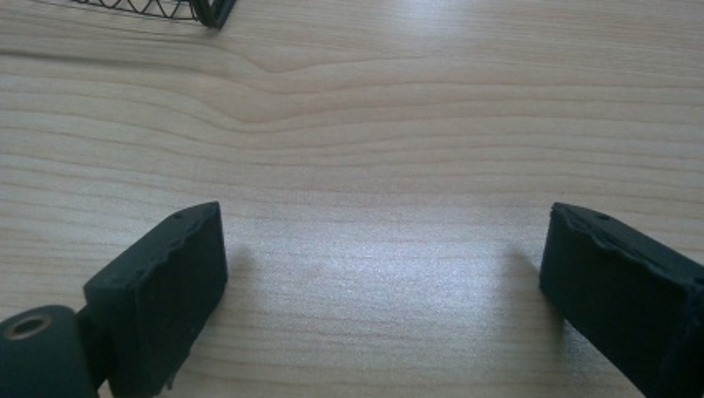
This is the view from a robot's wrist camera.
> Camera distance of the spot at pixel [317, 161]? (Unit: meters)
0.122 m.
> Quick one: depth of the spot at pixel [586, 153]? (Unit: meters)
0.123 m.
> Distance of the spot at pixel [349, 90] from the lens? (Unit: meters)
0.136 m.
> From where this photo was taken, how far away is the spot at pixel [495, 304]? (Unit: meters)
0.100 m.
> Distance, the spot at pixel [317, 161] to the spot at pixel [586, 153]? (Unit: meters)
0.092 m.
